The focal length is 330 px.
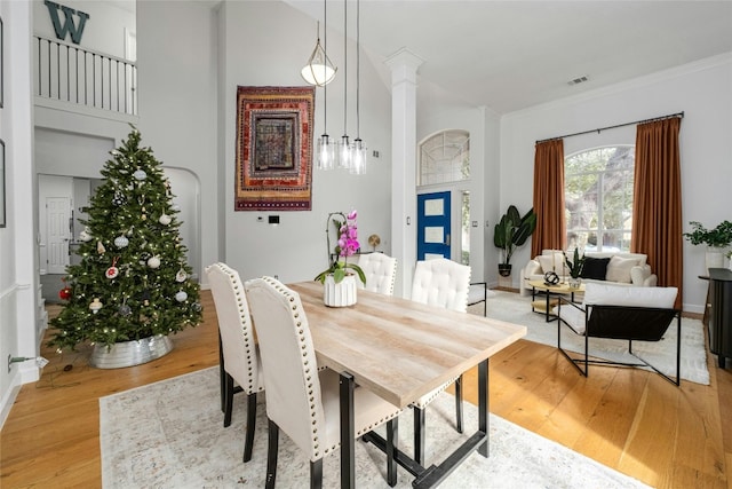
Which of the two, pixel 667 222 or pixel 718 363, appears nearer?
pixel 718 363

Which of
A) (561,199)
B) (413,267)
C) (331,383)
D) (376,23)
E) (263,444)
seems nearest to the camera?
(331,383)

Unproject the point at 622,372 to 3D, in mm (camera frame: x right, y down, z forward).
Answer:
(2004, 1000, 2545)

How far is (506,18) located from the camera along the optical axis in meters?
3.22

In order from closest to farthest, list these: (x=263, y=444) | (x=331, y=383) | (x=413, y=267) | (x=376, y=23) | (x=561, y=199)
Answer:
(x=331, y=383) → (x=263, y=444) → (x=376, y=23) → (x=413, y=267) → (x=561, y=199)

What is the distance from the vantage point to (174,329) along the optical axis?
2.83 m

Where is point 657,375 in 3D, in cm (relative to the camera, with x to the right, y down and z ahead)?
(223, 100, 249)

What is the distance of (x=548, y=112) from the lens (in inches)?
218

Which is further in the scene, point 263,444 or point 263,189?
point 263,189

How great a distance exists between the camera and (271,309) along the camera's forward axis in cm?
114

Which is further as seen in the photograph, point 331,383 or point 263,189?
point 263,189

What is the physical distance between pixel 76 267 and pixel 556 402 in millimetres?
3601

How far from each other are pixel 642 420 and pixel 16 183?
14.3 ft

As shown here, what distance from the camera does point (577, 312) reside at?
273 cm

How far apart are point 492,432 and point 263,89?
19.1 feet

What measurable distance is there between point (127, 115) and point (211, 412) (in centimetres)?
472

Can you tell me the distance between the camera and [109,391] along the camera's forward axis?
7.50ft

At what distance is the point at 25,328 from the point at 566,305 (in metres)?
4.36

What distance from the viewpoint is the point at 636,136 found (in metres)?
4.64

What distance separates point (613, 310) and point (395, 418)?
6.38ft

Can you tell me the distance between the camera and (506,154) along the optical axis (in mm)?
6102

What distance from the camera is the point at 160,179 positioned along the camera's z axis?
2887 mm

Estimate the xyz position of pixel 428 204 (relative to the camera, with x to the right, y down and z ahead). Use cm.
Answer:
(131, -84, 686)
